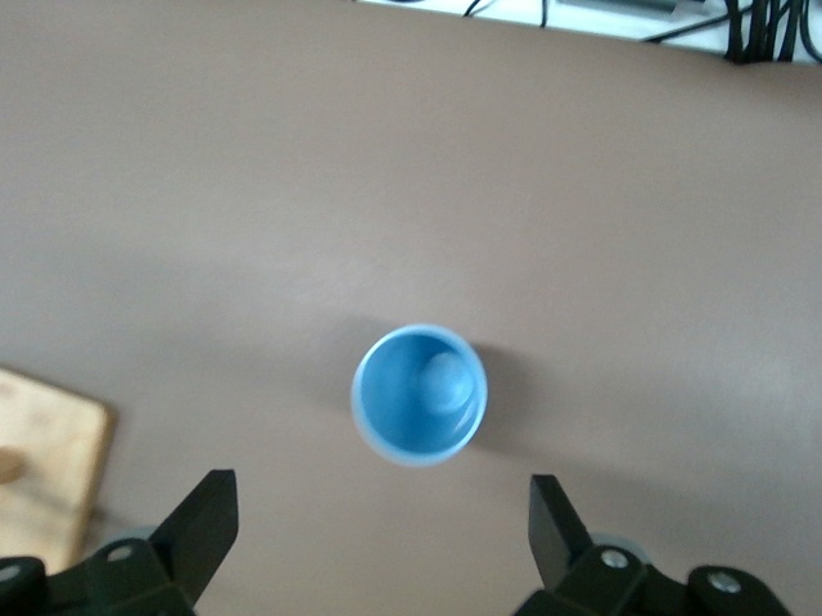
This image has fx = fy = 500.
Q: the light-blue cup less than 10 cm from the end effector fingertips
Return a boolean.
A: false
